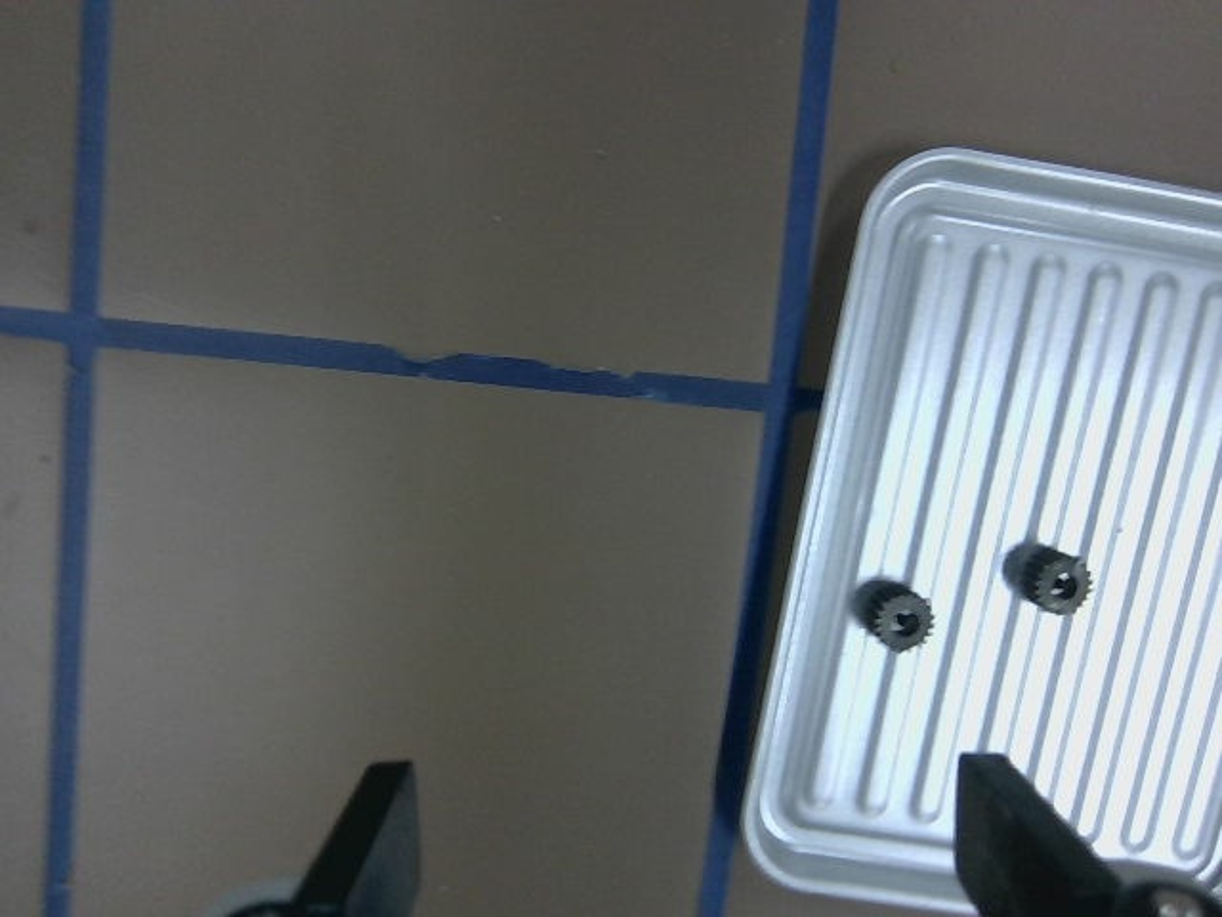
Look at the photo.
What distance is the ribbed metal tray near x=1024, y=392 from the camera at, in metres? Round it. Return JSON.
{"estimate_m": 0.31}
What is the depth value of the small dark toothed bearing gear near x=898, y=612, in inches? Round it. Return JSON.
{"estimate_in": 12}
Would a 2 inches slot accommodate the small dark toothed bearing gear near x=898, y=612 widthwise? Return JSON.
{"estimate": true}
